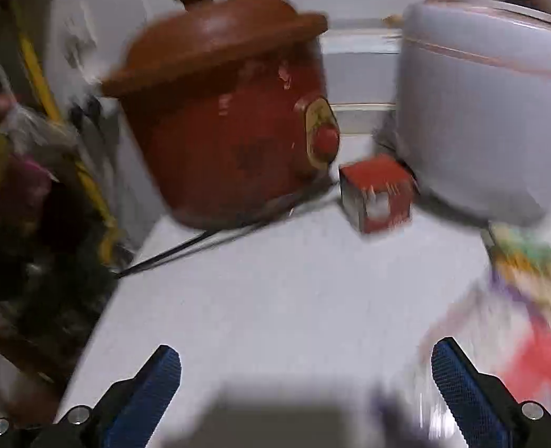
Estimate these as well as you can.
(1) Estimate the depth separation of the spot at (259, 273) relative to the spot at (226, 47). Report lengths in mm. Roughly is fine. Write numbers in words.
Solution: Ninety-eight millimetres.
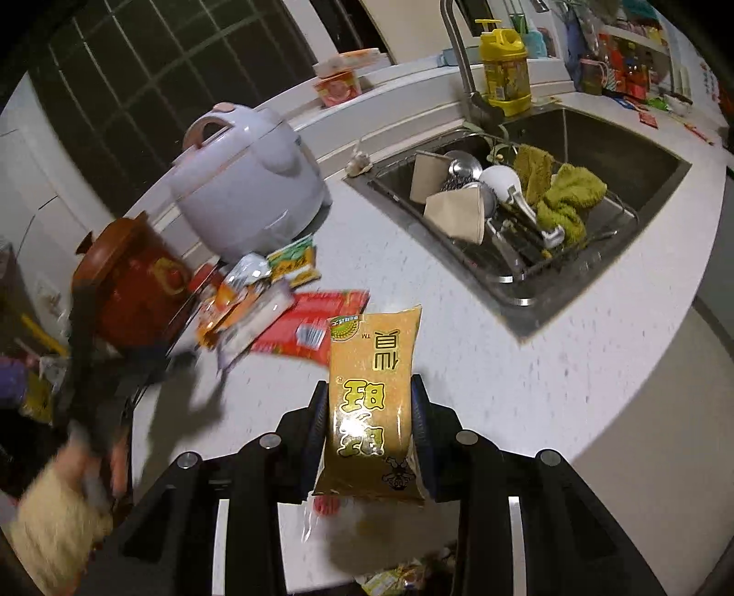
(2) Estimate the depth separation of the spot at (453, 347) relative to the spot at (312, 416). Report lengths in mm. Roughly is fine. Write numbers in words.
Solution: One hundred twenty-four millimetres.
